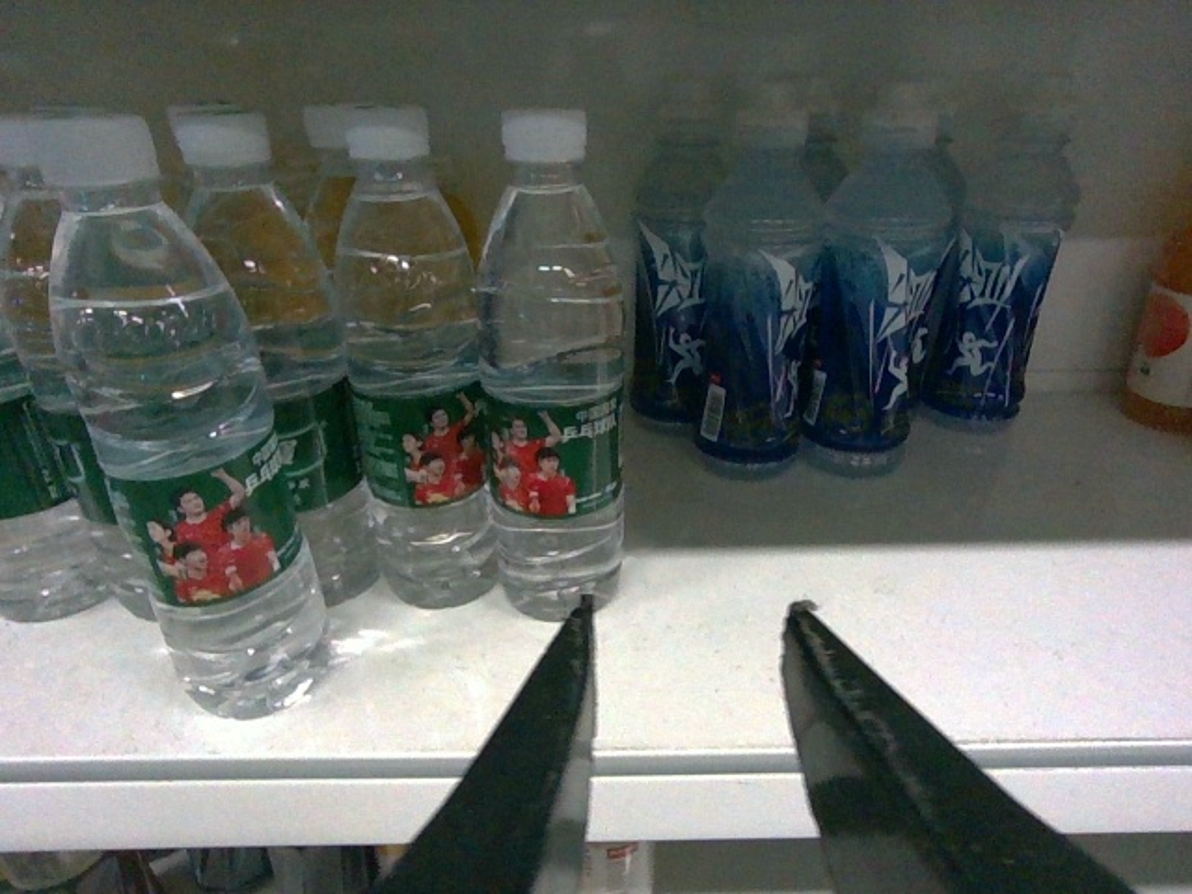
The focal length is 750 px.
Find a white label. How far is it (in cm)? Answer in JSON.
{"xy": [1161, 364], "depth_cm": 52.2}
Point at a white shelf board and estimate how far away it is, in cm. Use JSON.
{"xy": [1008, 576], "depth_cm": 39.5}
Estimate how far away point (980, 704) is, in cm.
31.7
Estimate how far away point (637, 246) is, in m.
0.492
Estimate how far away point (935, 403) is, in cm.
54.1
